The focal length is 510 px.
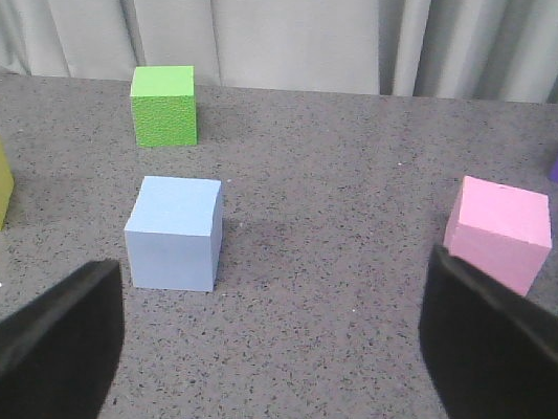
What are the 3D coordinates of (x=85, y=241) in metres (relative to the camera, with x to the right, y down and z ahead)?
(-0.160, 0.026, 0.425)

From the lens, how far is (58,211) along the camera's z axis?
45.0cm

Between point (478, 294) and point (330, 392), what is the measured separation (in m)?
0.270

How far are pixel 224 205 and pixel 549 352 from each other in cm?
40.2

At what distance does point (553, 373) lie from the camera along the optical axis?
73 mm

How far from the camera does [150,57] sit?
1.951 feet

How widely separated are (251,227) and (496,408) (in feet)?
1.198

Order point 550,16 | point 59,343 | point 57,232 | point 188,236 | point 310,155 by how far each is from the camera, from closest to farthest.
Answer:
point 59,343
point 188,236
point 57,232
point 310,155
point 550,16

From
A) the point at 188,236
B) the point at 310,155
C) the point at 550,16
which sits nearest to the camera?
the point at 188,236

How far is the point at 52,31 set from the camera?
0.594 meters

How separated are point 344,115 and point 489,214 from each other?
0.811 feet

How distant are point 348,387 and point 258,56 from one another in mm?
405

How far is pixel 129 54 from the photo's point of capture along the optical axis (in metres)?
0.604

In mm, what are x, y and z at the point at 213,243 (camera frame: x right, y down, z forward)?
(-48, 24, 372)

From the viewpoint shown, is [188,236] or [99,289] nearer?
[99,289]

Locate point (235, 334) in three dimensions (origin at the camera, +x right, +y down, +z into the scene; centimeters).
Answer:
(-3.1, 8.7, 36.7)

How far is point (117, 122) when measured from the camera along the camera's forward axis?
55.8 centimetres

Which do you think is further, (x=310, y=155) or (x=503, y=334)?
(x=310, y=155)

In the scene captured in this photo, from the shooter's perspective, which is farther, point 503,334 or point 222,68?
point 222,68

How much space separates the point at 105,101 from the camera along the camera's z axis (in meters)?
0.590

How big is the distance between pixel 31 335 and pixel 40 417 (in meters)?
0.012

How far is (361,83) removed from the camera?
2.043ft

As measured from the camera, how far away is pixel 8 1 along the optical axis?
1.895 feet
